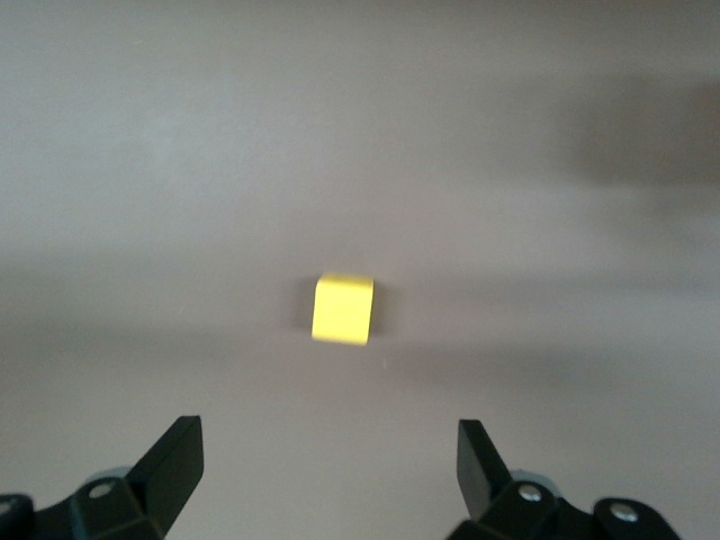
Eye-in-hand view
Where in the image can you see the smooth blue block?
I can't spot any smooth blue block.
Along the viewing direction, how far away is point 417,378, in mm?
Maybe 441 millimetres.
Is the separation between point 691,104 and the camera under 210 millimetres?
no
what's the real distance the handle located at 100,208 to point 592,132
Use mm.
I can't see the handle here.
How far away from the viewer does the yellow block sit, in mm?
That's 383 millimetres.
